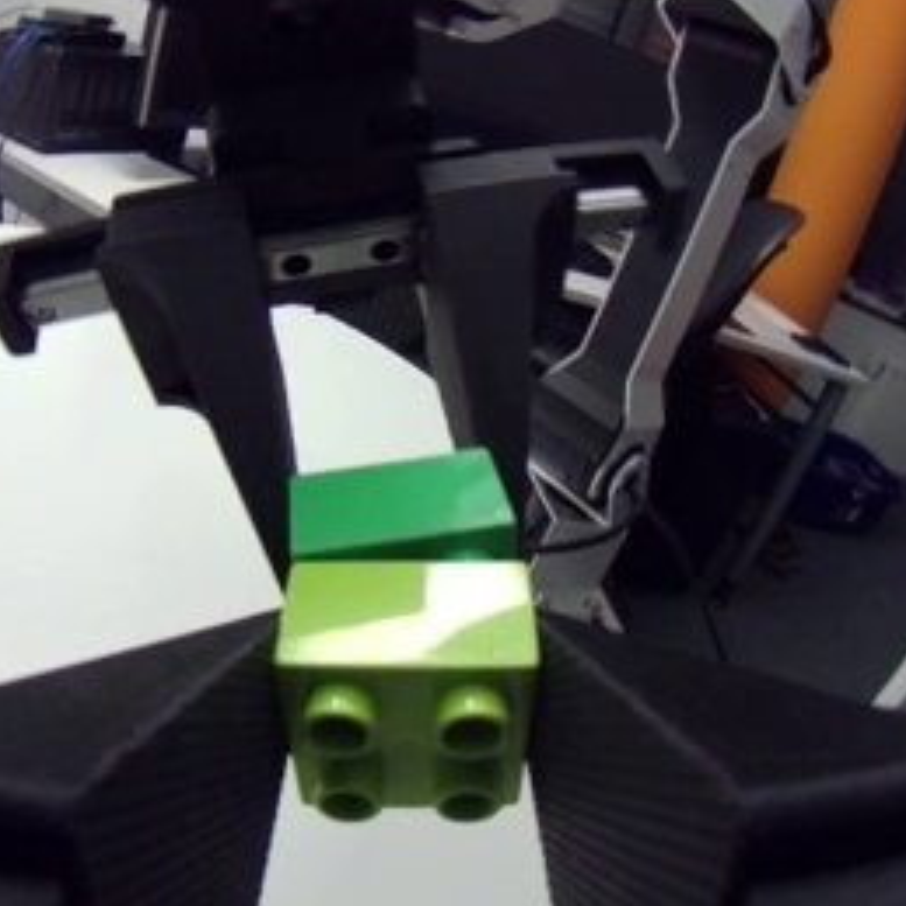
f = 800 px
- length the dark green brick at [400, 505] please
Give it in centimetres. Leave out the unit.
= 3.0
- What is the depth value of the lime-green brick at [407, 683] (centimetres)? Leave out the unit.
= 8.9
